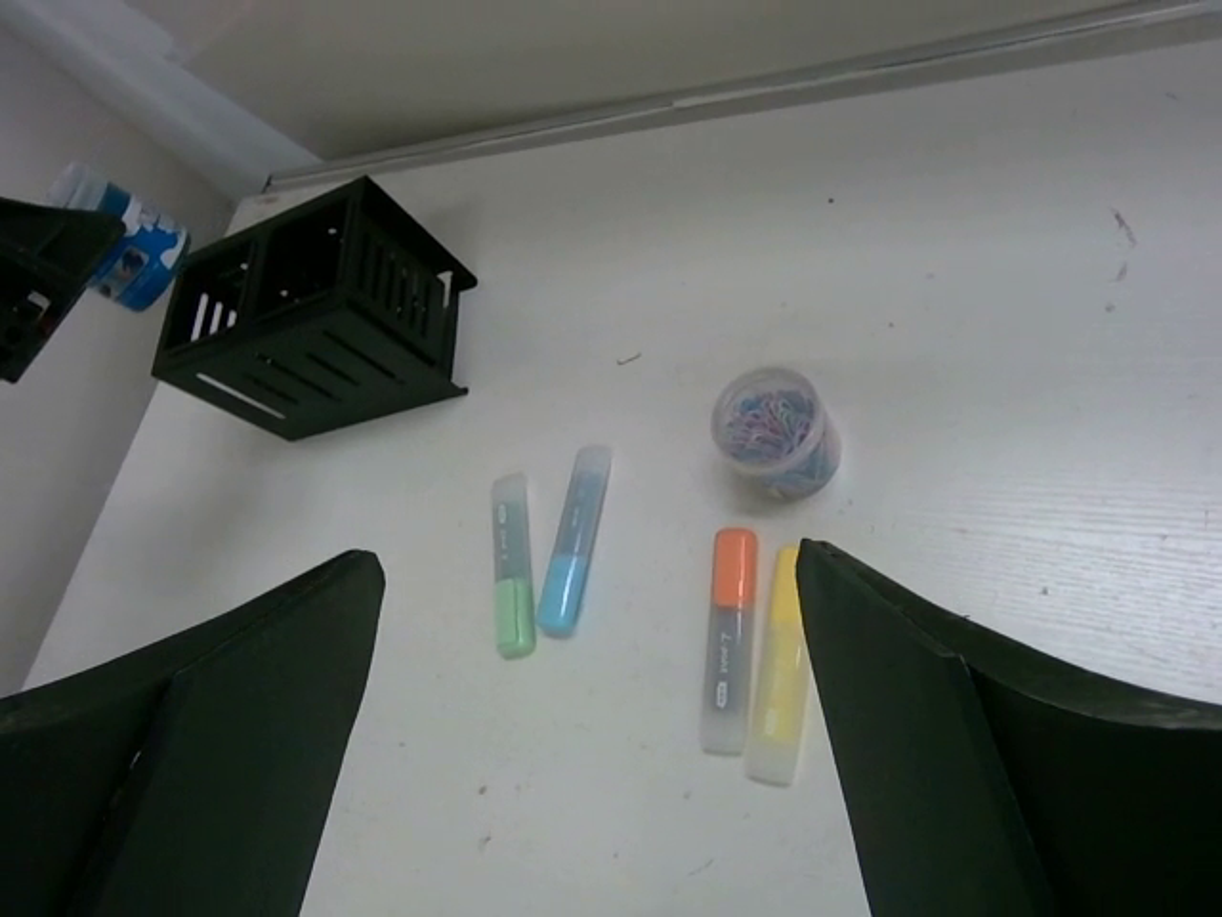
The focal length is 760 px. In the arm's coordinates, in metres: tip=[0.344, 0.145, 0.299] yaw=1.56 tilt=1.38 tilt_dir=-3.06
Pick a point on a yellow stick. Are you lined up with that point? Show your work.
Yellow stick: at (779, 669)
Going straight down, the gripper lands at: (853, 734)
Error right in the image ~ -0.029 m
Error up in the image ~ 0.033 m
Image right, in the arm's axes = (cos(yaw), sin(yaw)) = (cos(1.56), sin(1.56)) = (0.011, 1.000)
Image up, in the arm's axes = (-sin(yaw), cos(yaw)) = (-1.000, 0.011)
Move = error right * image right + error up * image up = -0.029 * (0.011, 1.000) + 0.033 * (-1.000, 0.011) = (-0.033, -0.029) m
Goal = tip + move = (0.344, 0.145) + (-0.033, -0.029) = (0.311, 0.116) m
Length of the move = sqrt((-0.033)**2 + (-0.029)**2) = 0.044 m
Lined up (within 0.02 m)? 0.044 >= 0.02, so no
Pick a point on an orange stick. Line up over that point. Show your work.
Orange stick: at (730, 631)
Going straight down, the gripper lands at: (853, 734)
Error right in the image ~ -0.054 m
Error up in the image ~ 0.055 m
Image right, in the arm's axes = (cos(yaw), sin(yaw)) = (cos(1.56), sin(1.56)) = (0.011, 1.000)
Image up, in the arm's axes = (-sin(yaw), cos(yaw)) = (-1.000, 0.011)
Move = error right * image right + error up * image up = -0.054 * (0.011, 1.000) + 0.055 * (-1.000, 0.011) = (-0.056, -0.053) m
Goal = tip + move = (0.344, 0.145) + (-0.056, -0.053) = (0.288, 0.092) m
Length of the move = sqrt((-0.056)**2 + (-0.053)**2) = 0.077 m
Lined up before the move (within 0.02 m)? 0.077 >= 0.02, so no
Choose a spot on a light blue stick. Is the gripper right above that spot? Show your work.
Light blue stick: at (571, 545)
Going straight down, the gripper lands at: (853, 734)
Error right in the image ~ -0.148 m
Error up in the image ~ 0.120 m
Image right, in the arm's axes = (cos(yaw), sin(yaw)) = (cos(1.56), sin(1.56)) = (0.011, 1.000)
Image up, in the arm's axes = (-sin(yaw), cos(yaw)) = (-1.000, 0.011)
Move = error right * image right + error up * image up = -0.148 * (0.011, 1.000) + 0.120 * (-1.000, 0.011) = (-0.122, -0.147) m
Goal = tip + move = (0.344, 0.145) + (-0.122, -0.147) = (0.222, -0.002) m
Length of the move = sqrt((-0.122)**2 + (-0.147)**2) = 0.191 m
Lined up (within 0.02 m)? 0.191 >= 0.02, so no
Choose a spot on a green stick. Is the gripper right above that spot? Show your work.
Green stick: at (510, 597)
Going straight down, the gripper lands at: (853, 734)
Error right in the image ~ -0.191 m
Error up in the image ~ 0.094 m
Image right, in the arm's axes = (cos(yaw), sin(yaw)) = (cos(1.56), sin(1.56)) = (0.011, 1.000)
Image up, in the arm's axes = (-sin(yaw), cos(yaw)) = (-1.000, 0.011)
Move = error right * image right + error up * image up = -0.191 * (0.011, 1.000) + 0.094 * (-1.000, 0.011) = (-0.096, -0.190) m
Goal = tip + move = (0.344, 0.145) + (-0.096, -0.190) = (0.248, -0.045) m
Length of the move = sqrt((-0.096)**2 + (-0.190)**2) = 0.213 m
Lined up (within 0.02 m)? 0.213 >= 0.02, so no
